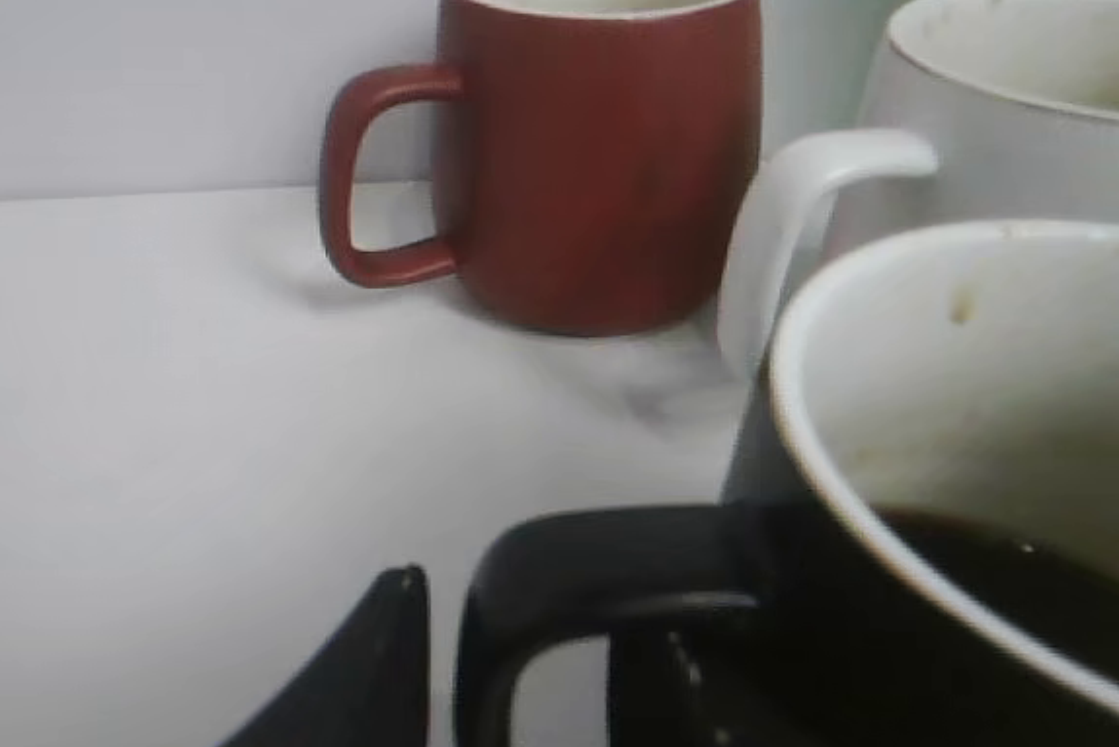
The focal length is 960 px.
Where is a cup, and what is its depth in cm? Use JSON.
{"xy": [593, 80], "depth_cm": 21.4}
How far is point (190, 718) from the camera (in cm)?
15.9
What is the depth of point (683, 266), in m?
0.243
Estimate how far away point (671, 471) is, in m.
0.209
